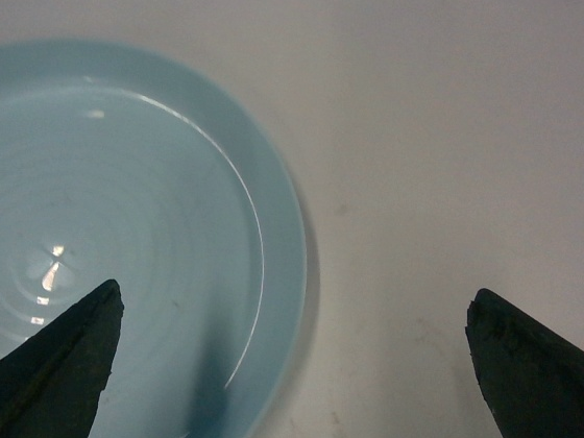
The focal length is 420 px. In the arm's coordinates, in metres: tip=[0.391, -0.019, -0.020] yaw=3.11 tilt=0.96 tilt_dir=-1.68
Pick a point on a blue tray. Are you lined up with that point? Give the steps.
Blue tray: pixel (95, 244)
Going straight down, the gripper lands at: (264, 328)
Gap right in the image ≈ -0.066 m
Gap up in the image ≈ 0.030 m
Image right, in the arm's axes = (cos(yaw), sin(yaw)) = (cos(3.11), sin(3.11)) = (-1.000, 0.032)
Image up, in the arm's axes = (-sin(yaw), cos(yaw)) = (-0.032, -1.000)
Move = gap right * image right + gap up * image up = -0.066 * (-1.000, 0.032) + 0.030 * (-0.032, -1.000) = (0.065, -0.032) m
New position = tip + move = (0.391, -0.019) + (0.065, -0.032) = (0.456, -0.051) m
Length of the move = sqrt(0.065^2 + (-0.032)^2) = 0.072 m
Lined up (within 0.02 m)? 0.072 >= 0.02, so no
